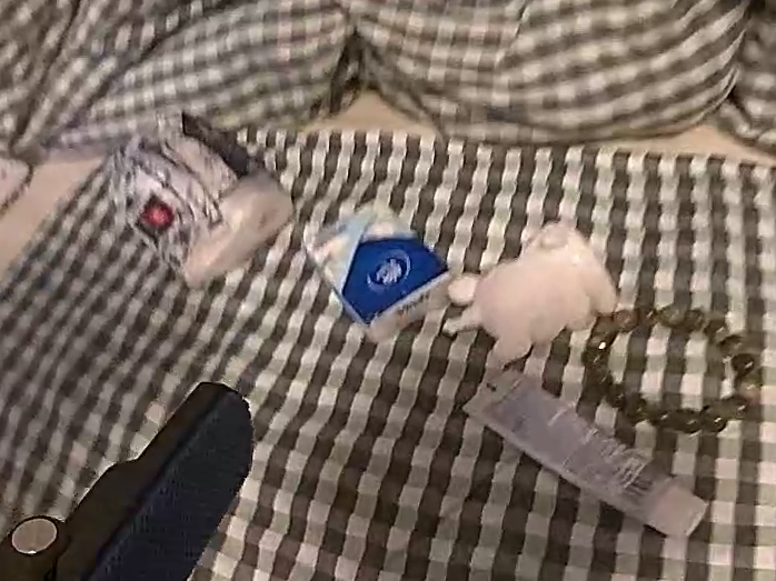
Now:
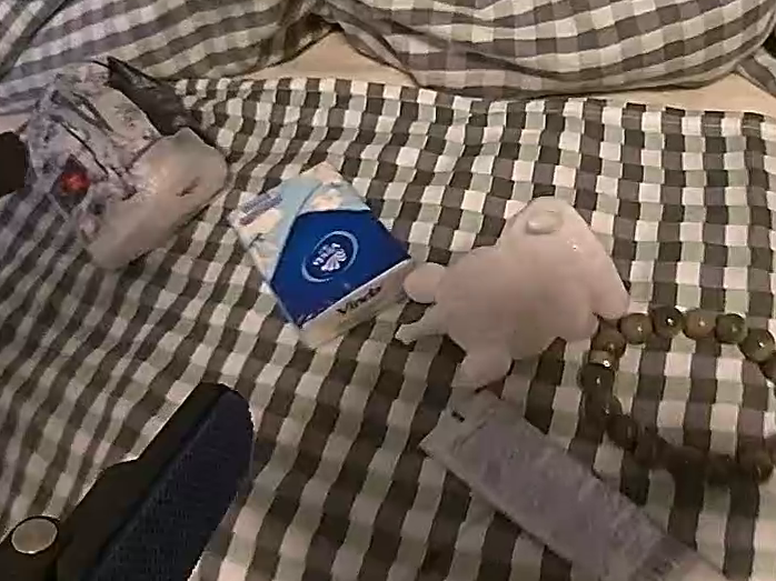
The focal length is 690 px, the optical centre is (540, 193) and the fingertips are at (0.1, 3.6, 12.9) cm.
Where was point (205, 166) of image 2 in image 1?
[278, 202]
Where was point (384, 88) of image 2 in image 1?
[420, 139]
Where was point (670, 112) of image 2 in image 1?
[650, 156]
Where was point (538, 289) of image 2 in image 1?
[550, 292]
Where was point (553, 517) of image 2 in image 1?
[565, 456]
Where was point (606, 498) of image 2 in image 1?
[604, 442]
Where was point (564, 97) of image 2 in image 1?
[566, 146]
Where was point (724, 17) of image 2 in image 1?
[691, 79]
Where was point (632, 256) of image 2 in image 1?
[621, 267]
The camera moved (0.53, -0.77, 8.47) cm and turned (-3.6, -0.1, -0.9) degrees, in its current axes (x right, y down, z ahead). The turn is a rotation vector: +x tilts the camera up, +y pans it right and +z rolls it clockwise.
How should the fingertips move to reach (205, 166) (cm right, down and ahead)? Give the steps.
Same point in image 1: (278, 202)
Lens distortion: too large to triangulate
Depth by eye: about 30.1 cm
Right of the camera: about -16.0 cm
Down from the camera: about -1.3 cm
From the fingertips = (right, down, depth) - fingertips = (-16.0, -1.3, 30.1) - (0.1, 3.6, 12.9) = (-16.1, -4.9, 17.2) cm
Between the fingers? no
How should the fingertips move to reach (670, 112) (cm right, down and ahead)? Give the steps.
Same point in image 1: (650, 156)
Lens distortion: too large to triangulate
Depth by eye: about 32.0 cm
Right of the camera: about 6.2 cm
Down from the camera: about -3.8 cm
From the fingertips = (right, down, depth) - fingertips = (6.2, -3.8, 32.0) - (0.1, 3.6, 12.9) = (6.1, -7.4, 19.1) cm
Between the fingers? no
